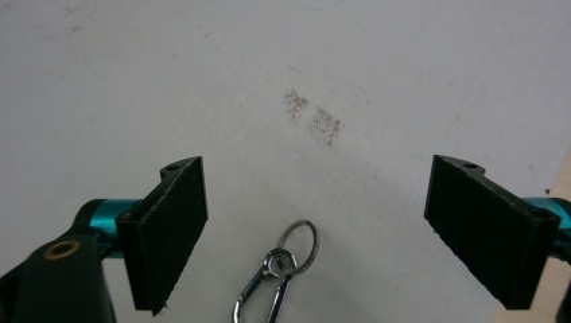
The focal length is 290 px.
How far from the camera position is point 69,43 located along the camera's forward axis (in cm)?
26.2

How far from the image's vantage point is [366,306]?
0.152 meters

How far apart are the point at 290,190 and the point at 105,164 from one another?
0.130 meters

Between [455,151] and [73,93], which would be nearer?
[455,151]

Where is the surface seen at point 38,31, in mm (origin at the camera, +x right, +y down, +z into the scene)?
(-232, -121, 273)

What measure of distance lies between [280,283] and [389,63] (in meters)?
0.176

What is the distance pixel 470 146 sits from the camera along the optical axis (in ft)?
0.617

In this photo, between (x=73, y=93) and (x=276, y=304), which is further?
(x=73, y=93)

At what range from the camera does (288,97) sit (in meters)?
0.216

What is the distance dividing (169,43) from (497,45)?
0.876 feet

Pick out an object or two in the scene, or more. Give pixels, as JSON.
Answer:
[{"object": "keyring clip", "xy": [280, 276]}]

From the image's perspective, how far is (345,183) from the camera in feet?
0.599

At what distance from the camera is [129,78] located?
0.776 ft

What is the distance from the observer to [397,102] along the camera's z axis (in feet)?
0.679

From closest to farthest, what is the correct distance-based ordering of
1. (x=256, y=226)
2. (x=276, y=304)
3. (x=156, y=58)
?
(x=276, y=304) → (x=256, y=226) → (x=156, y=58)

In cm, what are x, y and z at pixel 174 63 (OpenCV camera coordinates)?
(-9.2, -8.0, 24.1)

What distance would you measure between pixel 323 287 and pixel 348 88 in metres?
0.138

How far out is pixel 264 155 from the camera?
19.6 centimetres
